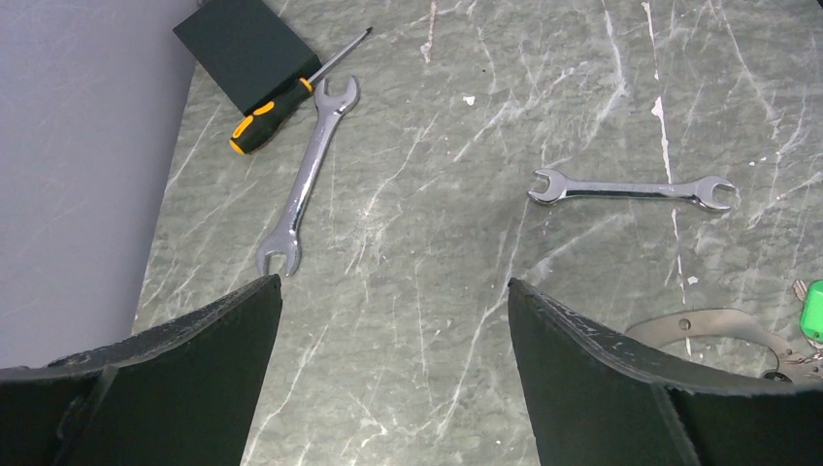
From the camera's view, which side of the spanner located at (335, 106), left or right, is farther from the gripper?
Answer:
Left.
Would the yellow-handled screwdriver located at (258, 126) be cut away before the middle if you cropped the photo bit by bit from its right side?
Answer:
No.
Which way should the gripper drift, left or right, to bump into the yellow-handled screwdriver located at (258, 126)?
Answer:
Left.
